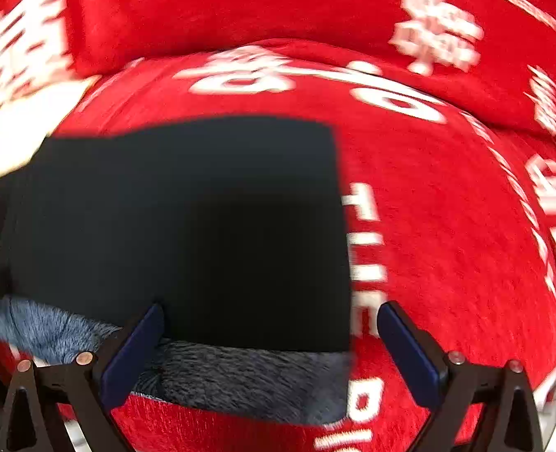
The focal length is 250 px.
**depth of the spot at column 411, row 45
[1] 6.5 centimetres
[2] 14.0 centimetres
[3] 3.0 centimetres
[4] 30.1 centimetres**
4

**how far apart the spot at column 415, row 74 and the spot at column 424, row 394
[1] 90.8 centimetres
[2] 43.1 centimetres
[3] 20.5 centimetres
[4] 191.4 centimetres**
2

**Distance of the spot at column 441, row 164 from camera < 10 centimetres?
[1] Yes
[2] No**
2

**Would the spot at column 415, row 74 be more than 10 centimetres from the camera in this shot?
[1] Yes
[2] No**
1

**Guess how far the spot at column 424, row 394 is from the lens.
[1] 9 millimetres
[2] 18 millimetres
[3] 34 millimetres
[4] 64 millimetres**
4

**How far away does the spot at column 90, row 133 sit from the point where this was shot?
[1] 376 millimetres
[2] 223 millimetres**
2

